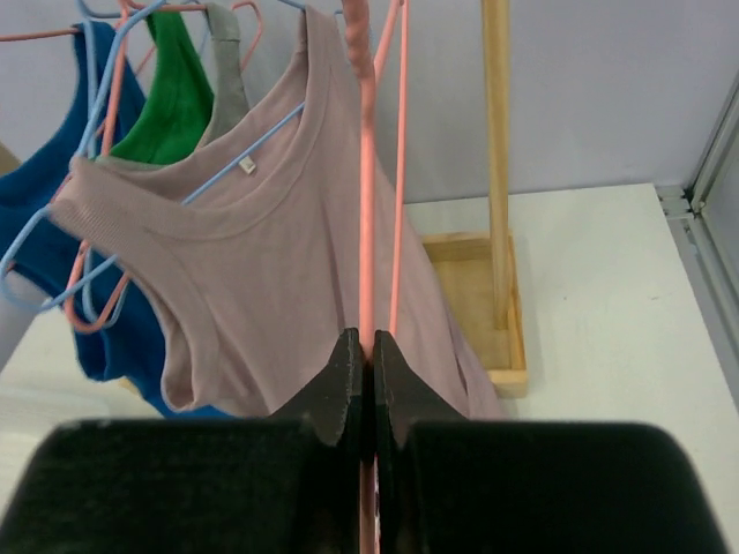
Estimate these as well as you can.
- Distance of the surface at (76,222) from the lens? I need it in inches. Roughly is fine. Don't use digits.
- ten inches
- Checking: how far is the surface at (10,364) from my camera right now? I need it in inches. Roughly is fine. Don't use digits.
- thirty-one inches
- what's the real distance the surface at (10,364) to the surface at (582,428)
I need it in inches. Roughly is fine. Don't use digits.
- forty inches
